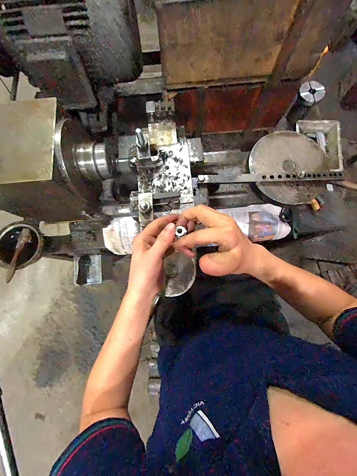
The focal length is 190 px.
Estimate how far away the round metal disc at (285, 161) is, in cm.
45.7
